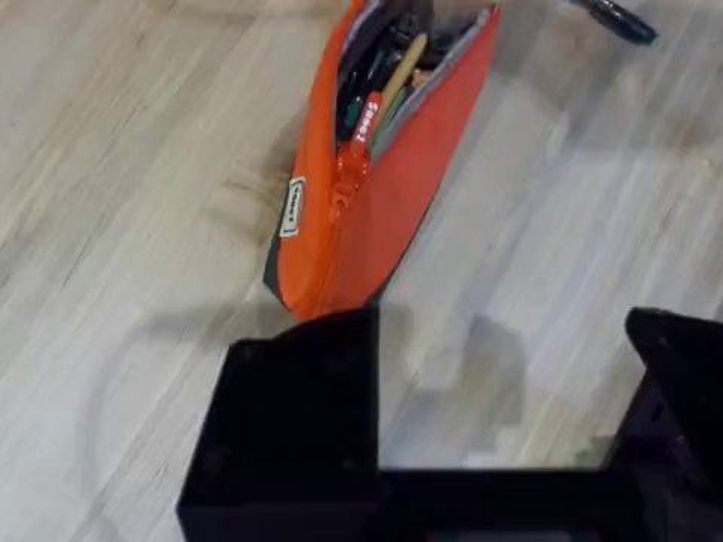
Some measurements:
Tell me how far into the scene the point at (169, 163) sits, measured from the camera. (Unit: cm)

37.7 cm

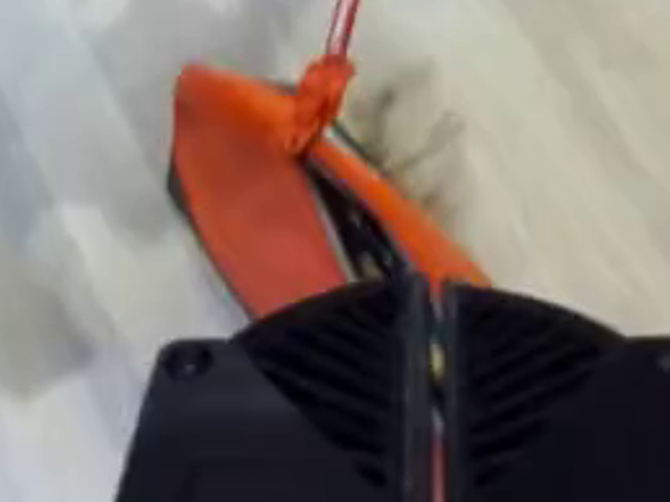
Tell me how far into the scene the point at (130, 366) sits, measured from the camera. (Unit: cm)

42.7 cm

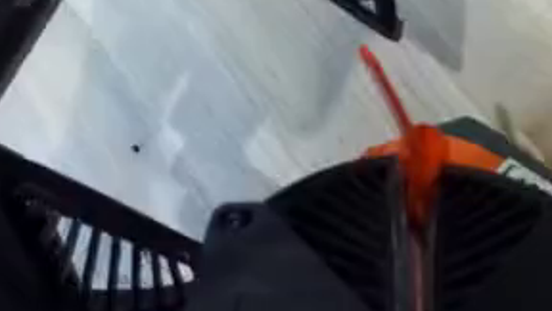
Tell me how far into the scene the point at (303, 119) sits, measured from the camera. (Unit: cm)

33.7 cm

